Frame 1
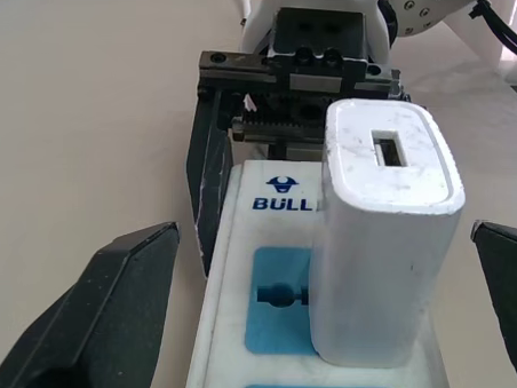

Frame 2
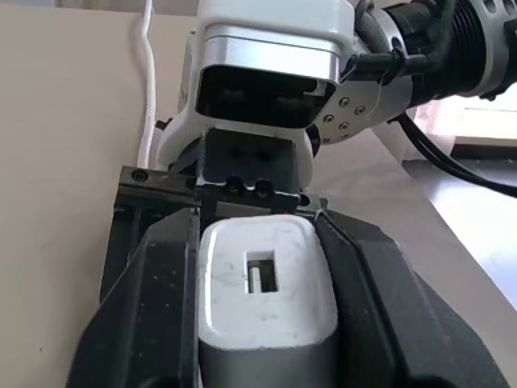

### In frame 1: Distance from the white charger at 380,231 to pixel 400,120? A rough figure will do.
32 mm

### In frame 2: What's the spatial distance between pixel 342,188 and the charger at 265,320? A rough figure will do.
254 mm

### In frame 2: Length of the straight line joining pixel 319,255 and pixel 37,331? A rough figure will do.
148 mm

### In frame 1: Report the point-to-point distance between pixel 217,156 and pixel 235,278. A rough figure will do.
55 mm

